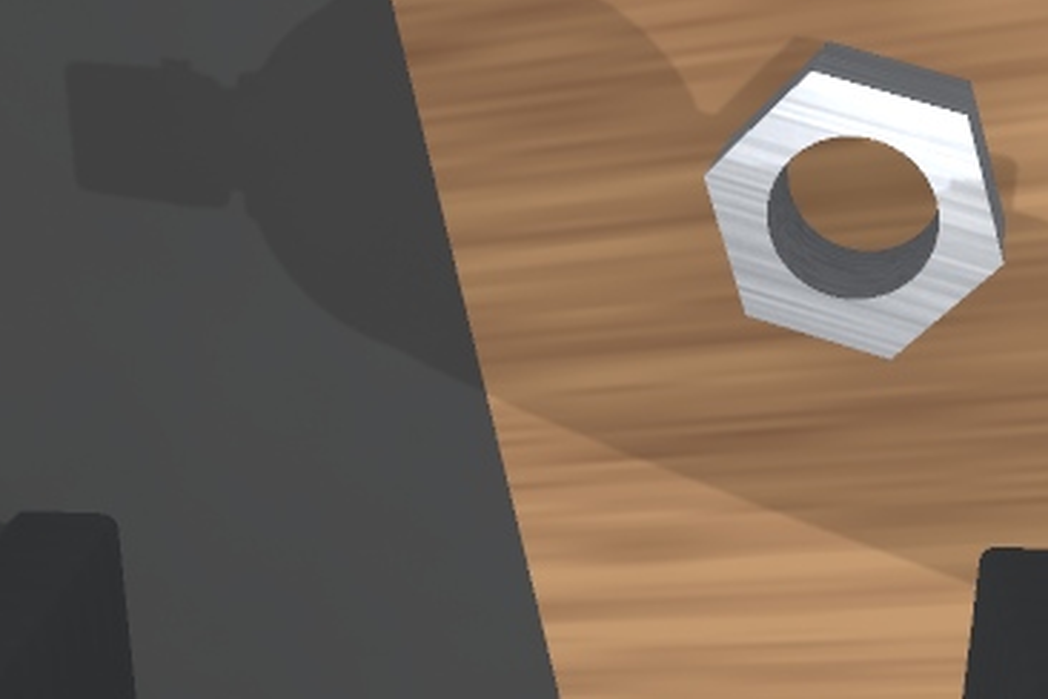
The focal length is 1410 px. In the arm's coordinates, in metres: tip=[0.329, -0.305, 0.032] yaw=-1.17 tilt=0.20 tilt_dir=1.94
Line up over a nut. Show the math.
Nut: at (834, 273)
Spot straight below the gripper: (755, 231)
Error right in the picture ≈ 0.011 m
Error up in the picture ≈ -0.009 m
Picture right, in the arm's axes = (cos(yaw), sin(yaw)) = (cos(-1.17), sin(-1.17)) = (0.390, -0.921)
Picture up, in the arm's axes = (-sin(yaw), cos(yaw)) = (0.921, 0.390)
Move = error right * picture right + error up * picture up = 0.011 * (0.390, -0.921) + (-0.009) * (0.921, 0.390) = (-0.004, -0.014) m
New position = tip + move = (0.329, -0.305) + (-0.004, -0.014) = (0.325, -0.319) m
Length of the move = sqrt((-0.004)^2 + (-0.014)^2) = 0.015 m
Lined up already (within 0.02 m)? 0.015 < 0.02, so yes
